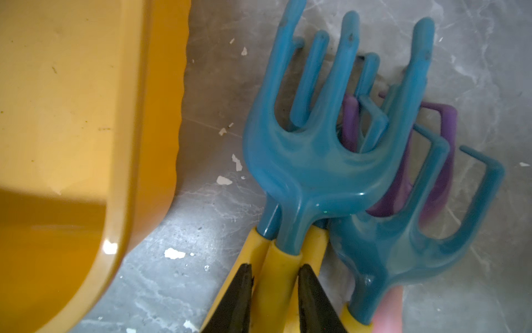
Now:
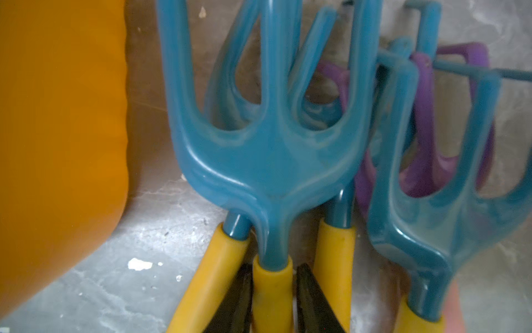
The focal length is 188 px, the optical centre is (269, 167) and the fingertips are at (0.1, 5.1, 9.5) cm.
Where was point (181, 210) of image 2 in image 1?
[213, 209]
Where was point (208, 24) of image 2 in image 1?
[248, 60]
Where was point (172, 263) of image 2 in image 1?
[202, 254]
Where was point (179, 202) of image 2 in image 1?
[212, 202]
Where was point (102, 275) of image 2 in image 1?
[142, 261]
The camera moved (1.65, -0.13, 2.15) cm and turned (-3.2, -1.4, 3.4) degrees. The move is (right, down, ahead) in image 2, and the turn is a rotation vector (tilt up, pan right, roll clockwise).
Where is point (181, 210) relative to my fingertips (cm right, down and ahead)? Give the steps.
Same point in image 1: (213, 209)
Lens distortion: small
Without the rotation = (213, 209) rotated by (3.2, 1.4, -3.4) degrees = (221, 201)
Shift in x = 221 − 181 = 40 px
Pixels from centre = 221 − 269 = -48 px
Depth = (focal length × move right − pixels from centre × move ahead) / shift = (188 × 1.65 − (-48) × 2.15) / 40 = (310.2 − (-103.2)) / 40 = 413.4 / 40 = 10.3 cm
Right of the camera ≈ -4.9 cm
Down from the camera ≈ 2.2 cm
From the fingertips = (right, down, depth) − fingertips = (-4.9, 2.2, 10.3) − (0.1, 5.1, 9.5) = (-5.0, -2.9, 0.8) cm
Between the fingers? no
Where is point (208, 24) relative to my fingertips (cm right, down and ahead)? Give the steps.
Same point in image 1: (248, 60)
Lens distortion: small
Without the rotation = (248, 60) rotated by (3.2, 1.4, -3.4) degrees = (245, 47)
Shift in x = 245 − 208 = 37 px
Pixels from centre = 245 − 269 = -24 px
Depth = (focal length × move right − pixels from centre × move ahead) / shift = (188 × 1.65 − (-24) × 2.15) / 37 = (310.2 − (-51.6)) / 37 = 361.8 / 37 = 9.8 cm
Right of the camera ≈ -3.2 cm
Down from the camera ≈ -7.0 cm
From the fingertips = (right, down, depth) − fingertips = (-3.2, -7.0, 9.8) − (0.1, 5.1, 9.5) = (-3.3, -12.1, 0.3) cm
Between the fingers? no
